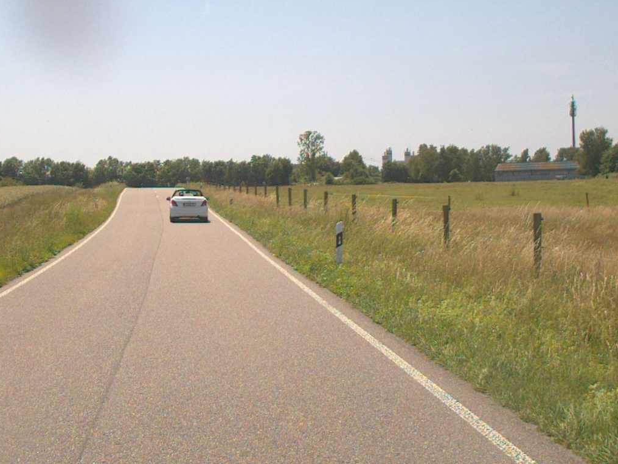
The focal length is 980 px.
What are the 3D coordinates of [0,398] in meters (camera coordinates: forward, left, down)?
(7.69, 2.44, 1.26)

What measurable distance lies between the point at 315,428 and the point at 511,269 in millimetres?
9771

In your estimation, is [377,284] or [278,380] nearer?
[278,380]

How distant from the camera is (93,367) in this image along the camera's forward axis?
8.86 metres

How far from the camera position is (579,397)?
704cm

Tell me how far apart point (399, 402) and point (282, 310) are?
6.04 metres

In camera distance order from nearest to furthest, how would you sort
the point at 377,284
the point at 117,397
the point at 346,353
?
the point at 117,397, the point at 346,353, the point at 377,284

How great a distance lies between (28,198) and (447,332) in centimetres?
6099

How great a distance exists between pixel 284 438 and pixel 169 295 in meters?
9.21

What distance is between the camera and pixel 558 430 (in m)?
6.57

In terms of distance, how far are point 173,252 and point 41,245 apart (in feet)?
13.1

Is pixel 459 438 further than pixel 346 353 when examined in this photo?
No

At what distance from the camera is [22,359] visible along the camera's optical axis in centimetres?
966

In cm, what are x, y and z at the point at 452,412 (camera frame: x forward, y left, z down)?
(712, -101, 122)

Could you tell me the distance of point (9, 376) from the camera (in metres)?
8.71

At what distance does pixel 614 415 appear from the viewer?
6279 millimetres

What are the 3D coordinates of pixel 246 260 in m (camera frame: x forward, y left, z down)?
(22.72, 1.46, 0.64)

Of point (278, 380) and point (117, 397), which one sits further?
point (278, 380)

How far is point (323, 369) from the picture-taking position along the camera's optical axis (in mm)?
8820

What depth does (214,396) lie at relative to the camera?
7.61 metres

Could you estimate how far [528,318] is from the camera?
423 inches

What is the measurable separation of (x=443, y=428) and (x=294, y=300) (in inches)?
318

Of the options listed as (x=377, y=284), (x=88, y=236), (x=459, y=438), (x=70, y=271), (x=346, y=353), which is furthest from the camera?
(x=88, y=236)
